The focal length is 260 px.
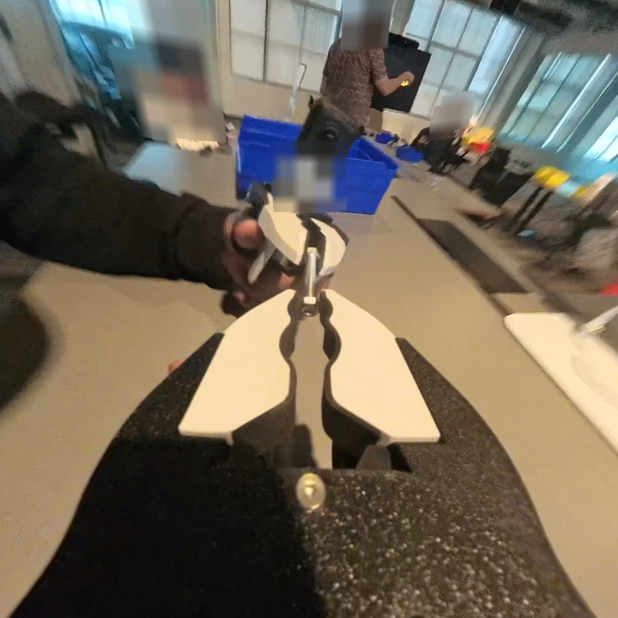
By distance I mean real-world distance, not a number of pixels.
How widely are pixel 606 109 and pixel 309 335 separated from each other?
789.1cm

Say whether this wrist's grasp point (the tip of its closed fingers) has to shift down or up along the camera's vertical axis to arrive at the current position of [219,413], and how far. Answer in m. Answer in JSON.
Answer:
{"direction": "down", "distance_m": 0.037}

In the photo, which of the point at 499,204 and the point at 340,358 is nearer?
the point at 340,358

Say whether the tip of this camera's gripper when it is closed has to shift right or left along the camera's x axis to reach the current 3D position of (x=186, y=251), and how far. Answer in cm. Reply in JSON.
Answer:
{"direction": "left", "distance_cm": 12.8}

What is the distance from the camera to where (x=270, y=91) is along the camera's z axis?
4.787 metres

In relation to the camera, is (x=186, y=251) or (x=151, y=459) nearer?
(x=151, y=459)

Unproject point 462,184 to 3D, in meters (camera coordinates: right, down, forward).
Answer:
(2.519, -2.053, 4.267)

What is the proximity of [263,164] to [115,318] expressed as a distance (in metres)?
0.329

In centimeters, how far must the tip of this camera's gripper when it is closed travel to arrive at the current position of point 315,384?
12.8

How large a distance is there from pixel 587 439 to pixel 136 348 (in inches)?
17.56

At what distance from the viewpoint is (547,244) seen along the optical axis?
4011 mm

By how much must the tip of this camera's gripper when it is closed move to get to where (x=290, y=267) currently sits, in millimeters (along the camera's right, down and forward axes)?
(-16, -24, 78)

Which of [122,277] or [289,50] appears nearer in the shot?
[122,277]

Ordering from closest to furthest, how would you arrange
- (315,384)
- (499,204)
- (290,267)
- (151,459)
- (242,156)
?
(151,459) < (290,267) < (315,384) < (242,156) < (499,204)

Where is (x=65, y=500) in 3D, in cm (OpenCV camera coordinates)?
(-14.4, 11.3, 15.4)

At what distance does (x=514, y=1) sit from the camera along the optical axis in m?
4.362

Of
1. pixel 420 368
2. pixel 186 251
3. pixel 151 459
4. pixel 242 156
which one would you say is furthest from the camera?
pixel 242 156

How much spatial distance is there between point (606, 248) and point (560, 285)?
23.82 inches

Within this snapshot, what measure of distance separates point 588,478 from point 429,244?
39.2cm

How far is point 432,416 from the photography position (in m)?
0.066

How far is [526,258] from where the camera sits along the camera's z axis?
3.525m

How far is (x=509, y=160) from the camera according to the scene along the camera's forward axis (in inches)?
134.52

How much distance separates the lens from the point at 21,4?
2.247 meters

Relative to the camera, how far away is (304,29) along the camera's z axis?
4.450 m

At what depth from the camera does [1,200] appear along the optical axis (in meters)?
0.245

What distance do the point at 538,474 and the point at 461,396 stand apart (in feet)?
0.816

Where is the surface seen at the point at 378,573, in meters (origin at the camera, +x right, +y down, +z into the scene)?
(0.011, 0.040, 0.039)
